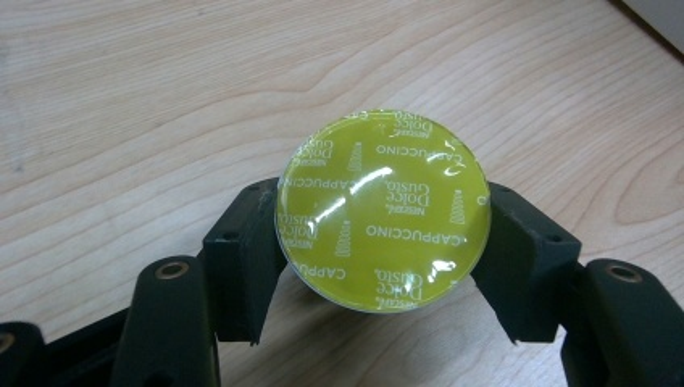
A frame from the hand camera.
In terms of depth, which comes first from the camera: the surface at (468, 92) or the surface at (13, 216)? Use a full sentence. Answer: In the comparison between the surface at (468, 92) and the surface at (13, 216), the closer to the camera is the surface at (13, 216).
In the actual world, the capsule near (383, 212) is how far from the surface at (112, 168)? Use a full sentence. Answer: Taking depth into account, the capsule near (383, 212) and the surface at (112, 168) are 0.120 m apart.
